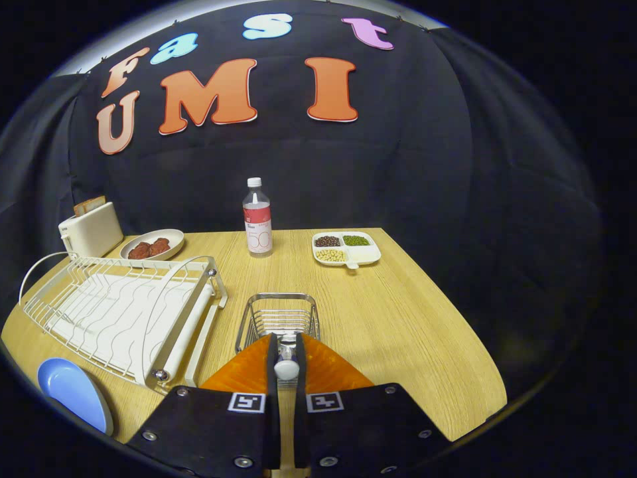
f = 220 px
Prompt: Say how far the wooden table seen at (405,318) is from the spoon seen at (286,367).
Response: 267 millimeters

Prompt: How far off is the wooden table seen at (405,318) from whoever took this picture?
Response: 301 millimeters

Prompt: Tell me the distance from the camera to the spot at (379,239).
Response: 584 millimeters

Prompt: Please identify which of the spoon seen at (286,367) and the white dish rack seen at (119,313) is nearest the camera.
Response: The spoon

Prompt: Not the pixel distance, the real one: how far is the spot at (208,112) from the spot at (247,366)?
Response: 724 millimeters

